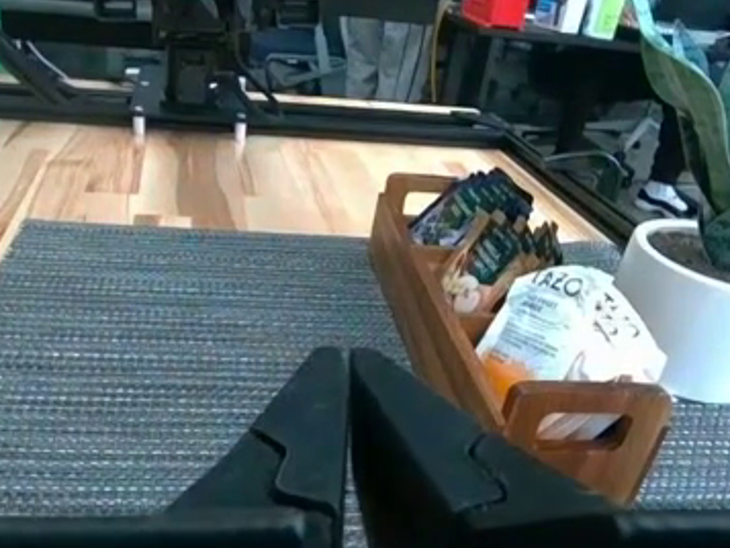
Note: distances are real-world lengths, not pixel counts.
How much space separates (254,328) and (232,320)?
0.045 ft

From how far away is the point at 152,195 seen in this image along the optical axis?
0.49 meters

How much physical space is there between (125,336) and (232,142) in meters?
0.35

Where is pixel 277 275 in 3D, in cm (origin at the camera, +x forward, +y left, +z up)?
(40.8, 5.5, -0.1)

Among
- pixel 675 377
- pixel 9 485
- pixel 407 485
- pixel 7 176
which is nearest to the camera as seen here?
pixel 407 485

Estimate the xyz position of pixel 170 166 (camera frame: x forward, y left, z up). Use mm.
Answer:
(548, 164, 90)

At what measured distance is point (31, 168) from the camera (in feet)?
1.62

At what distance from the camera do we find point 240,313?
0.35 metres

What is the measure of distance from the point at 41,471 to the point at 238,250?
0.22m

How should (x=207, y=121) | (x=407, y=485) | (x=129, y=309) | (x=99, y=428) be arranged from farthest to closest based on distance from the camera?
(x=207, y=121) > (x=129, y=309) > (x=99, y=428) > (x=407, y=485)

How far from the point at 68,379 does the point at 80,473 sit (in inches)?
2.20

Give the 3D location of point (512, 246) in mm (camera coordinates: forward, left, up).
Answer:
(363, -76, 15)

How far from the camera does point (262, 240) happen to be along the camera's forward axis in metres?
0.46

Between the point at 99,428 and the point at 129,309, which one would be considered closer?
the point at 99,428

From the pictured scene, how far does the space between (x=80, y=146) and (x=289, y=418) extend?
550 mm

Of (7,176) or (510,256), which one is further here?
(7,176)

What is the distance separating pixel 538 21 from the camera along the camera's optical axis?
2.53 meters

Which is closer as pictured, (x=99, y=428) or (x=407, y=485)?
(x=407, y=485)

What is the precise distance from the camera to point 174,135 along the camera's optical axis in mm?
621

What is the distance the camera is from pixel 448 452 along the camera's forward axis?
71 mm

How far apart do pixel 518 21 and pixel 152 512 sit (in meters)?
2.48

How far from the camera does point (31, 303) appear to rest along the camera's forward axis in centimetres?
32.3

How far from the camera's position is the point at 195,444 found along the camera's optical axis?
0.860 ft
